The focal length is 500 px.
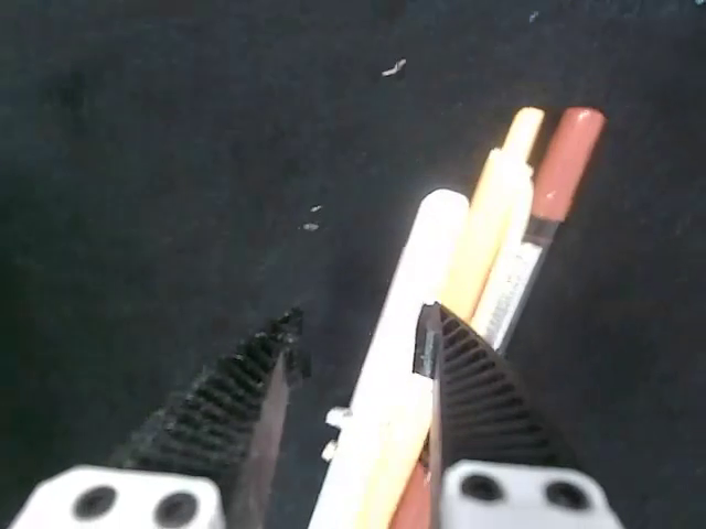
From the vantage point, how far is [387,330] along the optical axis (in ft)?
0.449

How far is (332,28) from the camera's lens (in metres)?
0.122

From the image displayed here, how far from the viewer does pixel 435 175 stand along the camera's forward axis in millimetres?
132

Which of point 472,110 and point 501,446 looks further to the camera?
point 472,110

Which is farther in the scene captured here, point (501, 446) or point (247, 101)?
point (247, 101)

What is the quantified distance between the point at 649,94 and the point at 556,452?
0.095 meters

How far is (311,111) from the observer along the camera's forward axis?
12.7 cm

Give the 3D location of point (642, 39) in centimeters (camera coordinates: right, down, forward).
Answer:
(7.3, -5.4, 12.3)

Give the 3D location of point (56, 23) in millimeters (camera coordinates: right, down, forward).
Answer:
(-71, -57, 121)

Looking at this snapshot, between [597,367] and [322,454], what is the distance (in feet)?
0.282

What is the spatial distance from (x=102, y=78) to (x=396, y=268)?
0.090m

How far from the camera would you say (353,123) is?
0.421 ft

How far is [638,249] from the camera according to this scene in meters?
0.137

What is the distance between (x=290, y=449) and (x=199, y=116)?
101 millimetres

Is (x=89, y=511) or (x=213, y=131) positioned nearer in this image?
(x=89, y=511)

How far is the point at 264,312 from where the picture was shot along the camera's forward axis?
14.2 centimetres

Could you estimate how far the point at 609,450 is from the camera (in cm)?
15.4

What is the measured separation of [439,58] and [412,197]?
3.5 cm

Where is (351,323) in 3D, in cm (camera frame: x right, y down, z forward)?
(0.1, 1.9, 14.3)

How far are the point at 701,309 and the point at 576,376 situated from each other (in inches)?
1.55

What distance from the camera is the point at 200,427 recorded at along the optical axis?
9.2 centimetres
